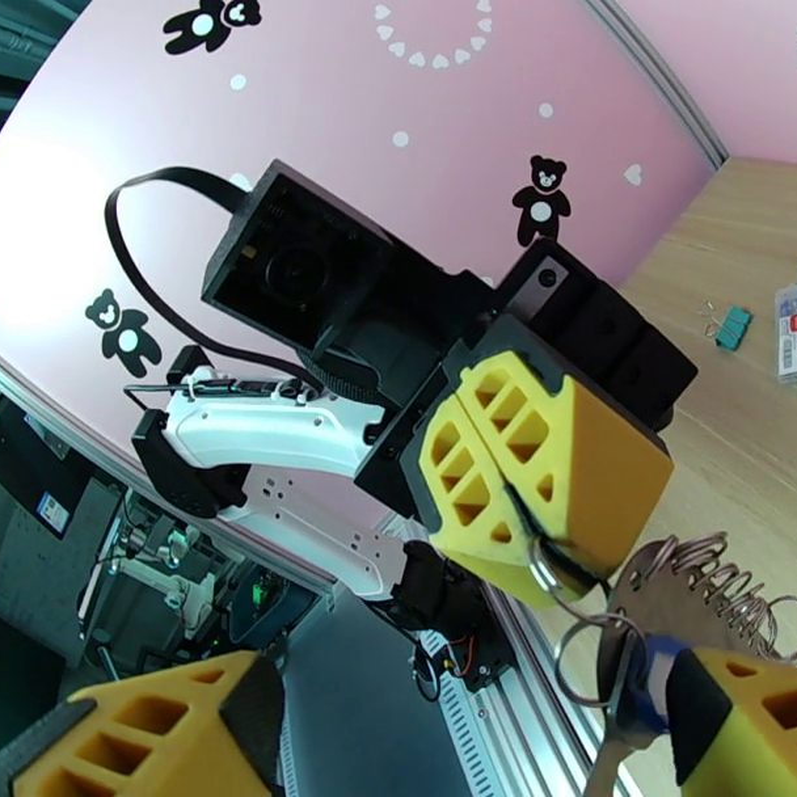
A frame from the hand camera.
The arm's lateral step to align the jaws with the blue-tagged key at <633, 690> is 2.8 centimeters right.
